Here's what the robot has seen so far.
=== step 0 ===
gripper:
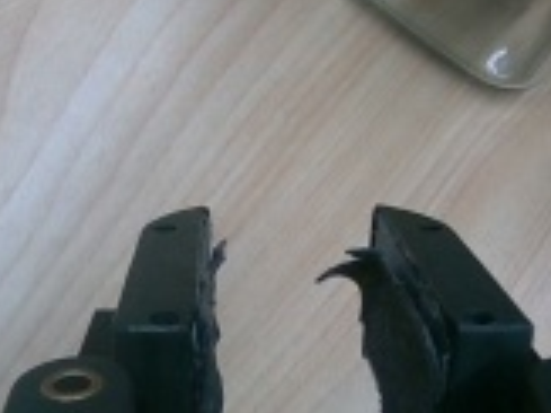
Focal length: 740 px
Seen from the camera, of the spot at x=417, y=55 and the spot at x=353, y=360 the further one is the spot at x=417, y=55.
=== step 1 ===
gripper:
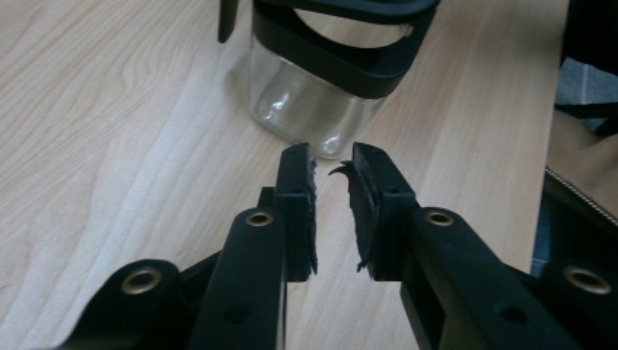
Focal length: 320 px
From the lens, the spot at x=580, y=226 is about 24.7 cm away.
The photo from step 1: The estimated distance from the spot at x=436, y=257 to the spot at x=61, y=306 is 16.8 cm.
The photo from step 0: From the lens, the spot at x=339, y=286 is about 18.3 cm away.
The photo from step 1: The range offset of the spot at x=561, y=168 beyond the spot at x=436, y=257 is 19.9 cm.
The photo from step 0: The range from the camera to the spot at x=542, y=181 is 20.9 cm.
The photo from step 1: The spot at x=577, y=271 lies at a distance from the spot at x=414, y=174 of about 15.3 cm.
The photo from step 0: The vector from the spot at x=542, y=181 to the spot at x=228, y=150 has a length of 8.8 cm.
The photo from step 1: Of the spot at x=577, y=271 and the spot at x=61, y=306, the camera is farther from the spot at x=61, y=306.
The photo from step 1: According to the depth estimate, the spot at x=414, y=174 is 21.1 cm from the camera.
